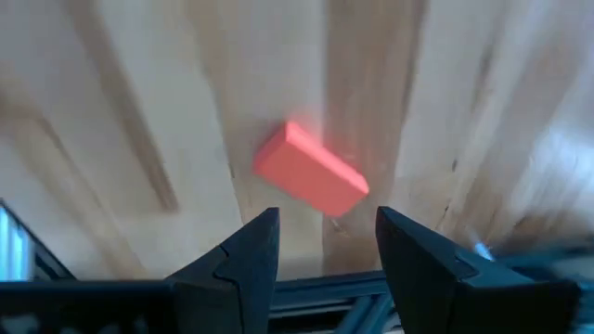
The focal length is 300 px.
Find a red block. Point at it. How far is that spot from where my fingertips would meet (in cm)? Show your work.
Where the fingertips would meet: at (331, 219), depth ≈ 10.9 cm
Red block: at (295, 163), depth ≈ 15.6 cm
Ahead = object depth − fingertip depth = 15.6 − 10.9 = 4.7 cm
Right of the fingertips ≈ -1.4 cm
Down from the fingertips ≈ -2.1 cm
Distance = √(ahead² + right² + down²) = √(4.7² + (-1.4)² + (-2.1)²) = 5.3 cm
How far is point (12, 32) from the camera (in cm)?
11.6
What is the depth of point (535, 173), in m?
0.194
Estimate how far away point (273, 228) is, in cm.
8.8
